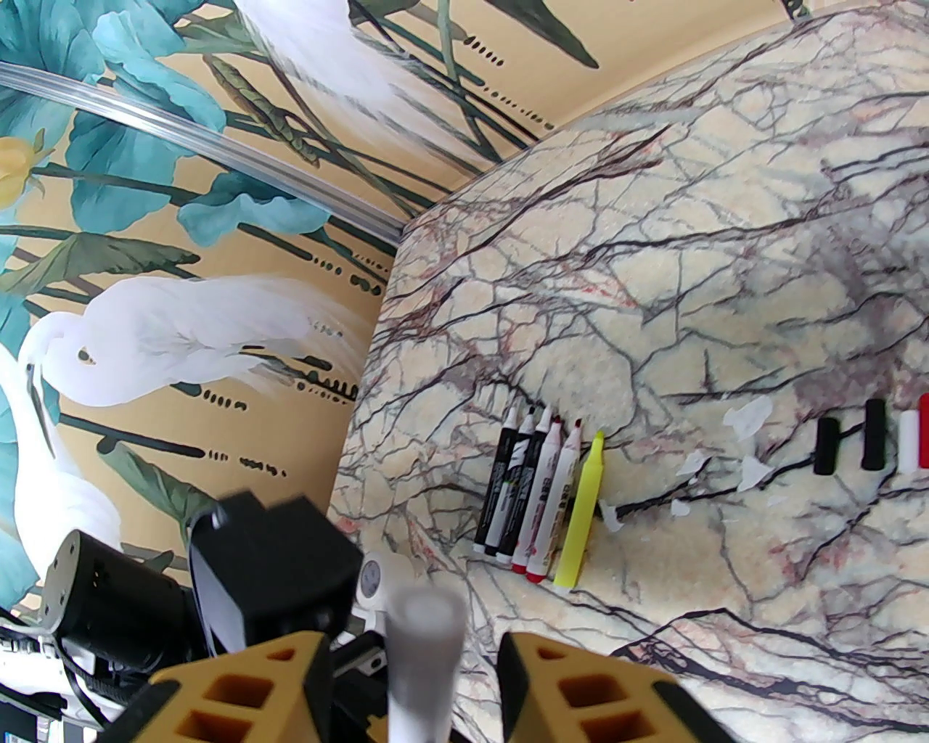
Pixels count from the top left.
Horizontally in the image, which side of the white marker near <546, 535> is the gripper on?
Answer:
left
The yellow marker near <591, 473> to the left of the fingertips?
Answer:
no
